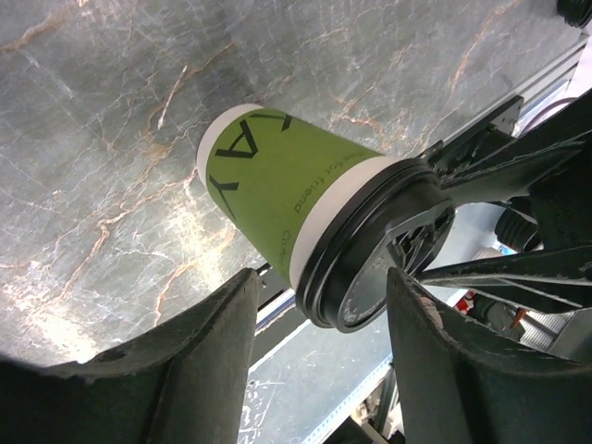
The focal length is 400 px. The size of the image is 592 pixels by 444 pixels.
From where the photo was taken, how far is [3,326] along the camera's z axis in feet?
0.672

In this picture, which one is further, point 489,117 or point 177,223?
point 489,117

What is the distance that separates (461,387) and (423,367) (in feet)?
0.079

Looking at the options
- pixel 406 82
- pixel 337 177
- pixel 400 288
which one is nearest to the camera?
pixel 400 288

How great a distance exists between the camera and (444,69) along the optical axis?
352 millimetres

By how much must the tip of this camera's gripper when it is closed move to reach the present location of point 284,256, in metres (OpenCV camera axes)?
(-0.014, -0.005, 0.018)

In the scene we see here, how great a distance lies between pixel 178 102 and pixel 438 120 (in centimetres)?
28.5

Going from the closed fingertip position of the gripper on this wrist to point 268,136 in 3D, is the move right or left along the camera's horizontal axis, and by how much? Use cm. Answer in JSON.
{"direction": "left", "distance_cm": 2.2}

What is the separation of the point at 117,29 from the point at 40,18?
0.027 metres

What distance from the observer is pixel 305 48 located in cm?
23.6

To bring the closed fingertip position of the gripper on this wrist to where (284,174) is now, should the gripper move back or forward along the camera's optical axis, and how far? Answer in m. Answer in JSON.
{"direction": "forward", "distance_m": 0.026}

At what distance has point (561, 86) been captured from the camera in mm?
616

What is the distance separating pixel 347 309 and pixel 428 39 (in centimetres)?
25.0

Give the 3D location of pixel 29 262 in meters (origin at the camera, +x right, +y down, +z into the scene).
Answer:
(-0.125, 0.019, 0.197)

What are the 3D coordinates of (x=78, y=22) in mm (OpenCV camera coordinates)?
(-83, -76, 158)

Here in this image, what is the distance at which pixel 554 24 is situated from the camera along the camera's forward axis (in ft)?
1.531

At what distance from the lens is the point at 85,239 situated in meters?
0.209

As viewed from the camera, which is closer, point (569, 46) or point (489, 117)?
point (489, 117)

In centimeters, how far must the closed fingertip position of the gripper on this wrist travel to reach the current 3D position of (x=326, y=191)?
3.2

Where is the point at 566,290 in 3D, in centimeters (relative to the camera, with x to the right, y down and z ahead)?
(13.1, 3.3, 18.3)

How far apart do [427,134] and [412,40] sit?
0.118 m

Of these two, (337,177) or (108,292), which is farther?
(108,292)

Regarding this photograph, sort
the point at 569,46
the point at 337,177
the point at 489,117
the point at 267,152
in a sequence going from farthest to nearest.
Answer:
1. the point at 569,46
2. the point at 489,117
3. the point at 267,152
4. the point at 337,177

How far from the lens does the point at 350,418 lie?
0.996 metres

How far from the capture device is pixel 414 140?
15.08 inches

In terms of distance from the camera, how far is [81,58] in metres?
0.166

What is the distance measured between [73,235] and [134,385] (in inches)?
6.93
